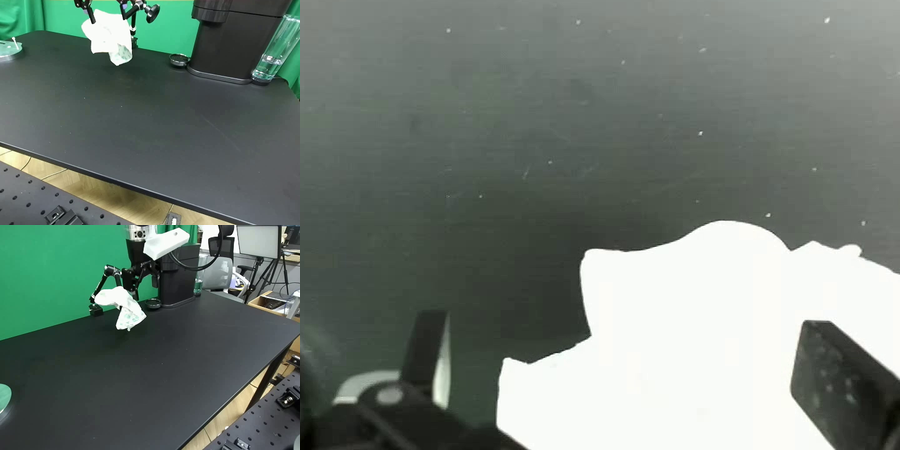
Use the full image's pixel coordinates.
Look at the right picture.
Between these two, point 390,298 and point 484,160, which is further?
point 390,298

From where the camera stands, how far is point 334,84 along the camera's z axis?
34.0 centimetres

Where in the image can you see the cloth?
(693, 383)

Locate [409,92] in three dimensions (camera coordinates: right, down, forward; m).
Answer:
(-0.103, -0.071, 0.340)

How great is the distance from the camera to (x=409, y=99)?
1.120ft

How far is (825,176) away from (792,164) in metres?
0.017

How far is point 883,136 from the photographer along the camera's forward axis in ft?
1.109

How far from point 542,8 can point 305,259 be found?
0.679ft

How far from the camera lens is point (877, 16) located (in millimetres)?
319

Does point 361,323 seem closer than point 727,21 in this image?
No

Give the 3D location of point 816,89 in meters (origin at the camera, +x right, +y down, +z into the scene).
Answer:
(0.101, -0.064, 0.331)

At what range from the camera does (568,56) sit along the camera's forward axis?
331 millimetres

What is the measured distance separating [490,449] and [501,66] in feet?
0.892

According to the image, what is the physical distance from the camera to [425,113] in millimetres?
344

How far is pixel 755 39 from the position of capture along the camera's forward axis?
1.065ft

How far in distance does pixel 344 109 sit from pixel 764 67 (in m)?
0.220

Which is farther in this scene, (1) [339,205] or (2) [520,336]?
(2) [520,336]

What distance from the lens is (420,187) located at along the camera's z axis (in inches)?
14.12
